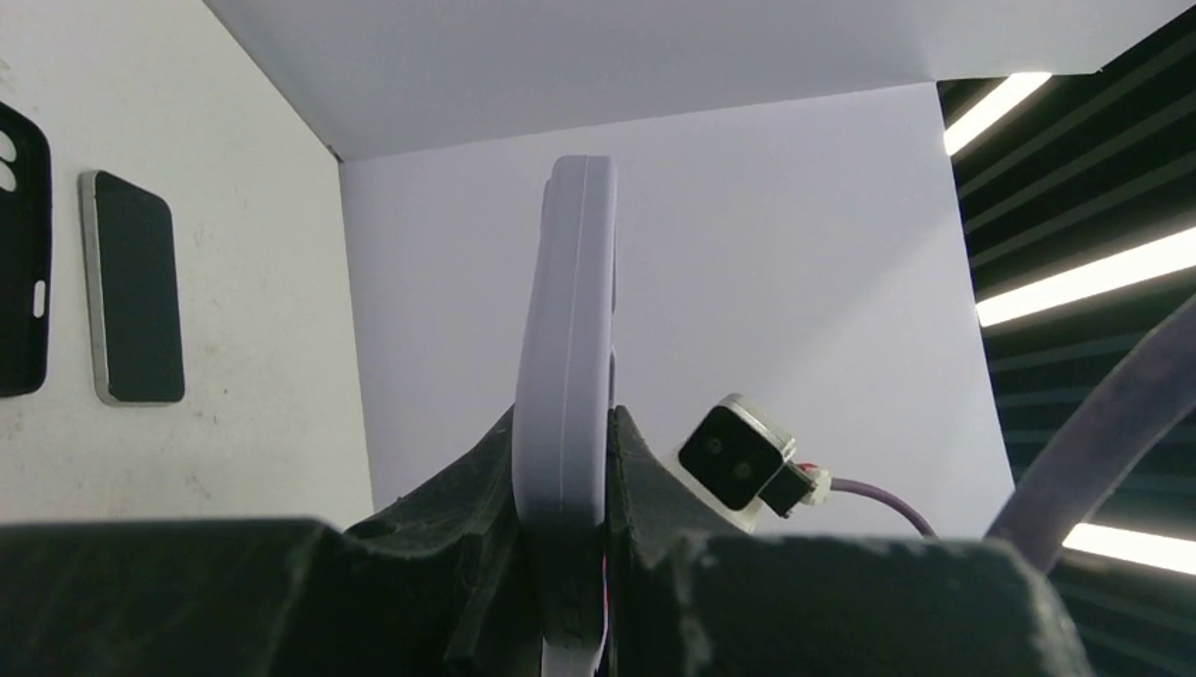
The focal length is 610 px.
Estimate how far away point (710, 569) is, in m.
0.033
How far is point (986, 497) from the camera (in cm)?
87.0
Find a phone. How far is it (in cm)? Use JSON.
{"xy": [126, 212], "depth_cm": 39.4}
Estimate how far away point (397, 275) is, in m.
0.887
